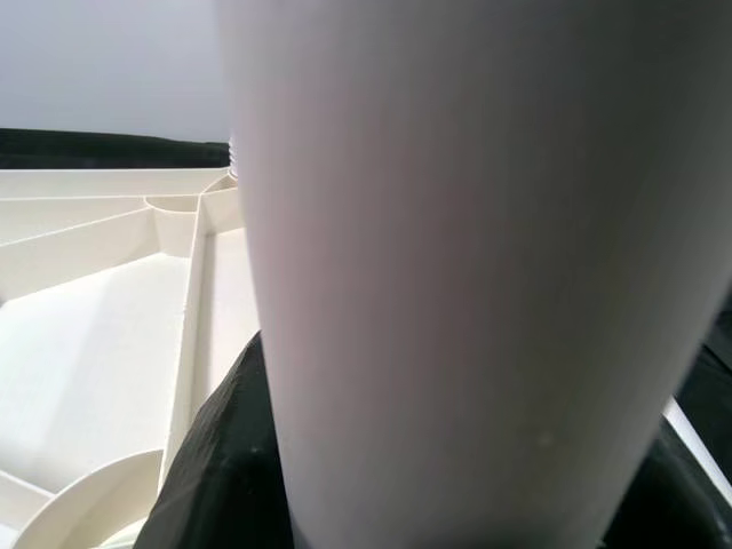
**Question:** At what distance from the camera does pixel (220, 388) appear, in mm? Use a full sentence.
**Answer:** From the lens, pixel (220, 388) is about 71 millimetres away.

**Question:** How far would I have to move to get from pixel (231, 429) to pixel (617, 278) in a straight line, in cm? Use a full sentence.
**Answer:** The segment joining pixel (231, 429) and pixel (617, 278) has a length of 5 centimetres.

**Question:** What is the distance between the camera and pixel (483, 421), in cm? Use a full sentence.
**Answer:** The range from the camera to pixel (483, 421) is 5 centimetres.

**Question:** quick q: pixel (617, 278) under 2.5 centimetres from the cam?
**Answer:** No.

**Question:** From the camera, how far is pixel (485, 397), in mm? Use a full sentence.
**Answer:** Relative to the camera, pixel (485, 397) sits at a depth of 50 millimetres.

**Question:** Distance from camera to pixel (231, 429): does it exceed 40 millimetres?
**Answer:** Yes.

